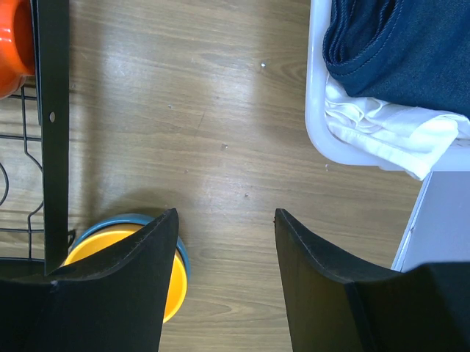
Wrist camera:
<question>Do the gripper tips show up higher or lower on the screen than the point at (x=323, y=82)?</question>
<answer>Lower.</answer>
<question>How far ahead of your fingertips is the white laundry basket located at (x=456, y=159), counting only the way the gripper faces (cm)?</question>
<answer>Roughly 6.9cm.</answer>
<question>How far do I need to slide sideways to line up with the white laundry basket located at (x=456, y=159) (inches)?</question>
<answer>6.9in right.</answer>
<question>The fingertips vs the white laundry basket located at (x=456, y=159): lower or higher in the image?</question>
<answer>Lower.</answer>
